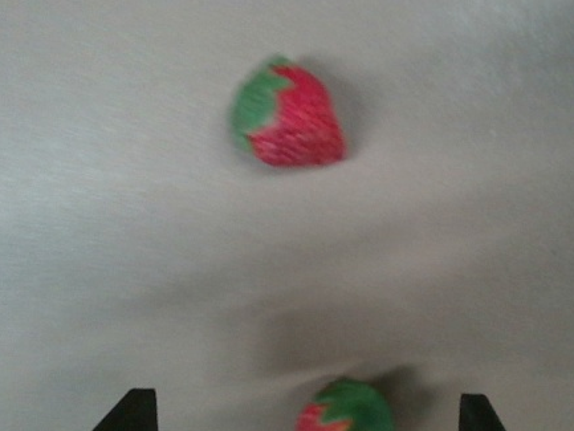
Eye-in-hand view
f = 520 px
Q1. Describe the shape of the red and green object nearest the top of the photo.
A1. It is roughly cone-shaped, with a wide leafy end and a narrower, blunt end.

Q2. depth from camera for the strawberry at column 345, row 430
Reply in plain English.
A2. The strawberry at column 345, row 430 lies at roughly 157 mm from the camera.

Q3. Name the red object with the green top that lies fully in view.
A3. A strawberry, possibly a toy one

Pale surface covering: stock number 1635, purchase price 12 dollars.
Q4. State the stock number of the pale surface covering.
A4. 1635

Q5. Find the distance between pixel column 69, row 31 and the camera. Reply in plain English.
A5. The camera depth at pixel column 69, row 31 is 174 mm.

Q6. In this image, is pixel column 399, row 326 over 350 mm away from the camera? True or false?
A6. false

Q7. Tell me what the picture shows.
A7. Two red strawberries with green tops lie on a pale, slightly wrinkled surface, one of them cut off by the bottom edge between two dark gripper tips.

